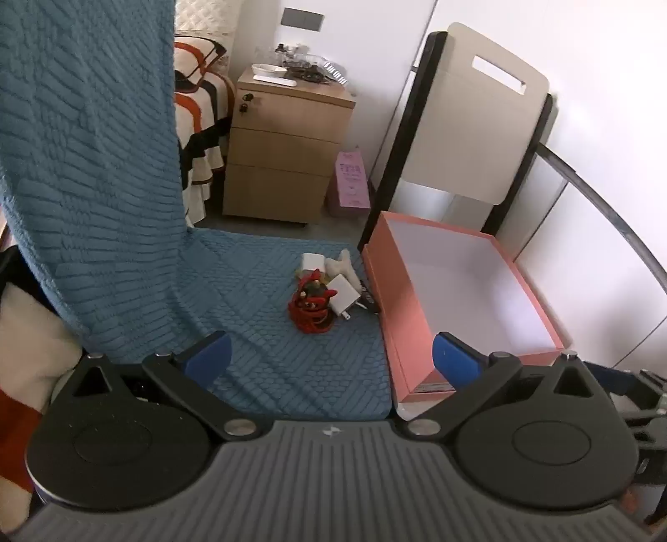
Question: Of point (415, 210) and point (341, 478), which is a longer way from the camera?
1) point (415, 210) 2) point (341, 478)
Answer: 1)

Question: How far back from the lens is point (284, 225)?
1) 599 cm 2) 63 cm 3) 133 cm 4) 282 cm
Answer: 3)

Question: What distance separates point (284, 225) from point (388, 352)?
1) 200 cm 2) 94 cm 3) 21 cm 4) 45 cm
Answer: 2)

Question: Depth ordering question: point (245, 43) in front of point (388, 352) relative to the camera?
1) No 2) Yes
Answer: 1)

